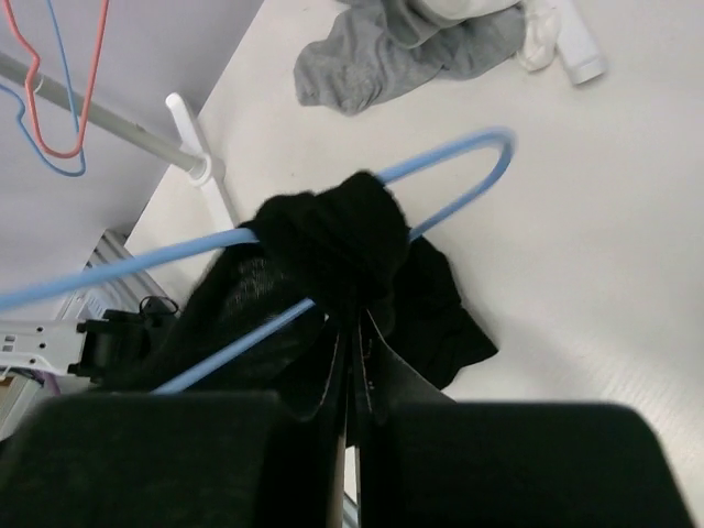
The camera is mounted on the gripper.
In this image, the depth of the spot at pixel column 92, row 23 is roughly six hundred eighteen millimetres.
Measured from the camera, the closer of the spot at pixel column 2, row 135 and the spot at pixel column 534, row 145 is the spot at pixel column 534, row 145.
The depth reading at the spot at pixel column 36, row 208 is six hundred eighty-nine millimetres.
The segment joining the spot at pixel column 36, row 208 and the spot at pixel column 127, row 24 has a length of three hundred twenty-five millimetres.
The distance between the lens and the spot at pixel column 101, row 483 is thirty millimetres.
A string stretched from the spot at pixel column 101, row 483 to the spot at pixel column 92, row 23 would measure seven hundred eighty-five millimetres.
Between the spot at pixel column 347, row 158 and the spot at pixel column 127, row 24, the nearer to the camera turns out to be the spot at pixel column 347, row 158.
